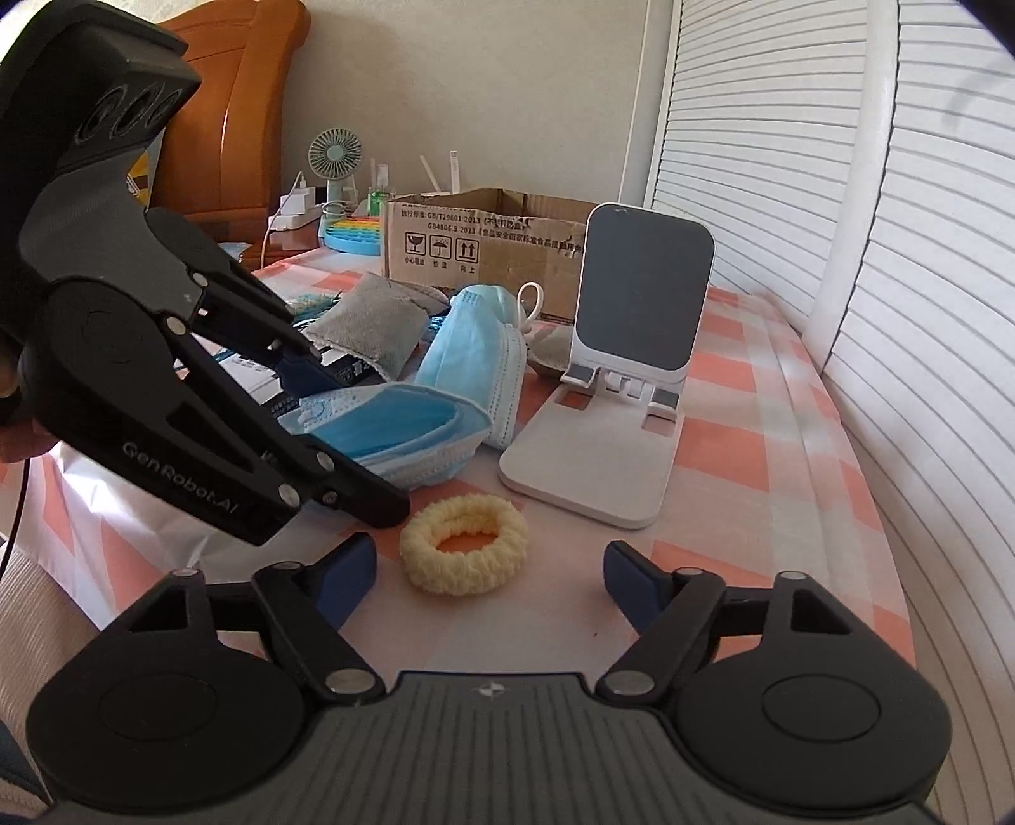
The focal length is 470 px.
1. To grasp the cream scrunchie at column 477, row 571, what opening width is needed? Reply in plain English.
In reality, the cream scrunchie at column 477, row 571 is 44 millimetres wide.
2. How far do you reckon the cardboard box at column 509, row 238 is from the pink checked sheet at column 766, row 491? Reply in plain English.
From the cardboard box at column 509, row 238 to the pink checked sheet at column 766, row 491 it is 257 millimetres.
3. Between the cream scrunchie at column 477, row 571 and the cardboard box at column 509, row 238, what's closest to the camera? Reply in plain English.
Of the two, the cream scrunchie at column 477, row 571 and the cardboard box at column 509, row 238, the one nearest the camera is the cream scrunchie.
